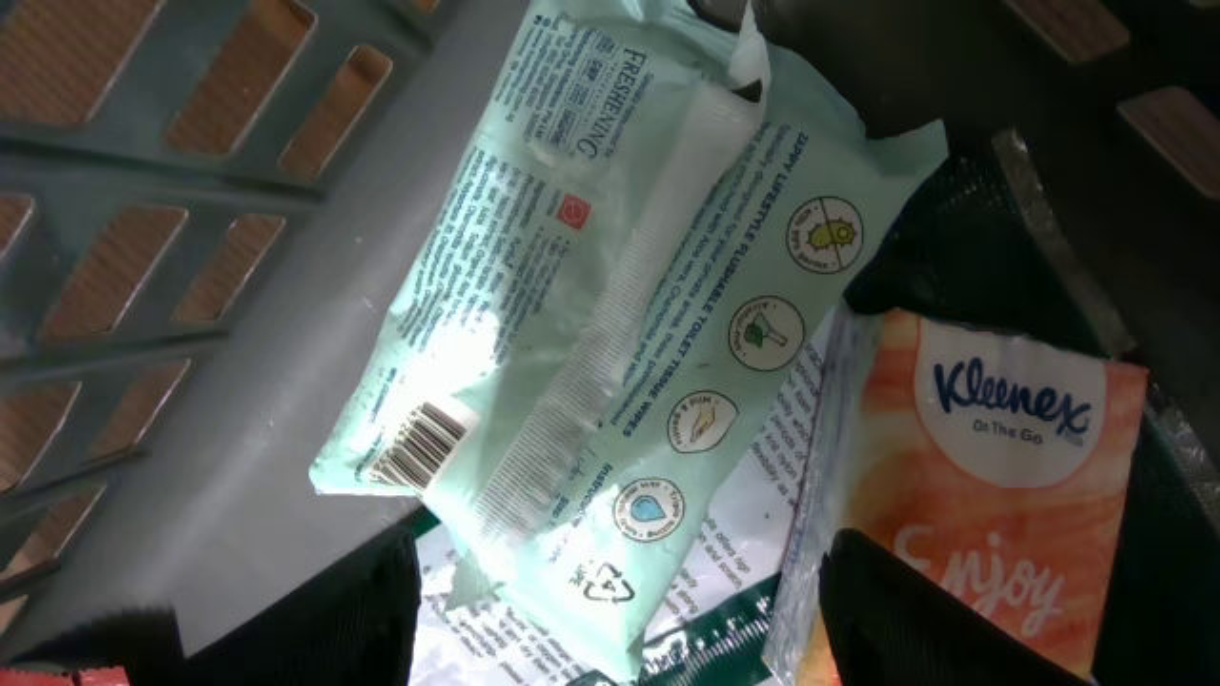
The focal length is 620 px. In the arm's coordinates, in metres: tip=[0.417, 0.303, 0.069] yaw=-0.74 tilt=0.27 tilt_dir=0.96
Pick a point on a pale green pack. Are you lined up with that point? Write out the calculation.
Pale green pack: pixel (557, 410)
Spot straight below the gripper: (612, 515)
Offset right in the picture: about -0.011 m
Offset up in the picture: about 0.017 m
Picture right, in the arm's axes = (cos(yaw), sin(yaw)) = (cos(-0.74), sin(-0.74)) = (0.738, -0.674)
Picture up, in the arm's axes = (-sin(yaw), cos(yaw)) = (0.674, 0.738)
Move = offset right * picture right + offset up * picture up = -0.011 * (0.738, -0.674) + 0.017 * (0.674, 0.738) = (0.003, 0.020) m
New position = tip + move = (0.417, 0.303) + (0.003, 0.020) = (0.420, 0.323) m
Distance to move = sqrt(0.003^2 + 0.020^2) = 0.02022 m
Lined up (within 0.02 m)? 0.02022 >= 0.02, so no
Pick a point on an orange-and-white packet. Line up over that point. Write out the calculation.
Orange-and-white packet: pixel (976, 431)
Spot straight below the gripper: (612, 515)
Offset right in the picture: about 0.061 m
Offset up in the picture: about 0.018 m
Picture right, in the arm's axes = (cos(yaw), sin(yaw)) = (cos(-0.74), sin(-0.74)) = (0.738, -0.674)
Picture up, in the arm's axes = (-sin(yaw), cos(yaw)) = (0.674, 0.738)
Move = offset right * picture right + offset up * picture up = 0.061 * (0.738, -0.674) + 0.018 * (0.674, 0.738) = (0.057, -0.028) m
New position = tip + move = (0.417, 0.303) + (0.057, -0.028) = (0.474, 0.275) m
Distance to move = sqrt(0.057^2 + (-0.028)^2) = 0.064 m
Already lined up (within 0.02 m)? 0.064 >= 0.02, so no
